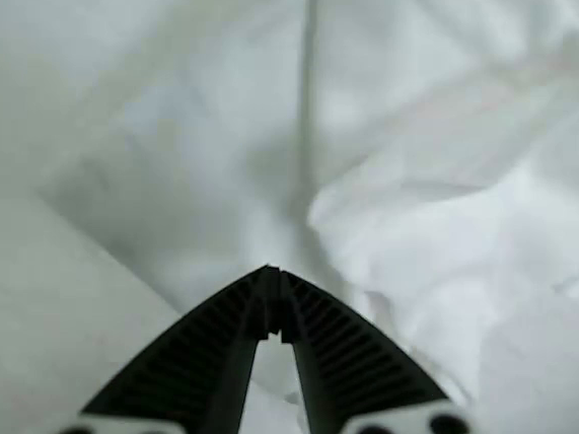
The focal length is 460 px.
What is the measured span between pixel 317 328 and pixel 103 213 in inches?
3.63

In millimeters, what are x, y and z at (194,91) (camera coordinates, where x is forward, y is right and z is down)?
(137, -28, -37)

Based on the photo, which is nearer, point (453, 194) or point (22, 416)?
point (453, 194)

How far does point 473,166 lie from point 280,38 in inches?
2.85

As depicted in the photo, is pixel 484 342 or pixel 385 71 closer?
pixel 385 71

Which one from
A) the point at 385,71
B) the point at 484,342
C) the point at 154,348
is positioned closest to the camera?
the point at 154,348

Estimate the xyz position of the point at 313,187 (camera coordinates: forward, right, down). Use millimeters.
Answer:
(153, 8, -10)

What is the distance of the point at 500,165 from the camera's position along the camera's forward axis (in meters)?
0.145

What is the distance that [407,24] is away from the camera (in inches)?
4.99

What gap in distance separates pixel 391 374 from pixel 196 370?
3.9cm

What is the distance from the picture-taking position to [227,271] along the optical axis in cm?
16.9

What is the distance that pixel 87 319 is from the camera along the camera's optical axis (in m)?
0.183

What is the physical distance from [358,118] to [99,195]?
8.9 cm

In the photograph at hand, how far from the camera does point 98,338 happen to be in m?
0.188

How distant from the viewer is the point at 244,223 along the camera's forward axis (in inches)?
6.30

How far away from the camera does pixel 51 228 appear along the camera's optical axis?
0.533 feet

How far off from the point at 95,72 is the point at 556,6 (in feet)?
0.428

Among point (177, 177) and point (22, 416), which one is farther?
point (22, 416)

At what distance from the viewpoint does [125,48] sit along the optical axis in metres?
0.132

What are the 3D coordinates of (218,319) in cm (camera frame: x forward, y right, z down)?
(10.7, -1.6, 2.4)

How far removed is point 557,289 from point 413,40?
0.357 feet

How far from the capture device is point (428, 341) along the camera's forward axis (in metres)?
0.183

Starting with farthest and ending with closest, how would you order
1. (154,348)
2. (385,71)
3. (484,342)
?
1. (484,342)
2. (385,71)
3. (154,348)
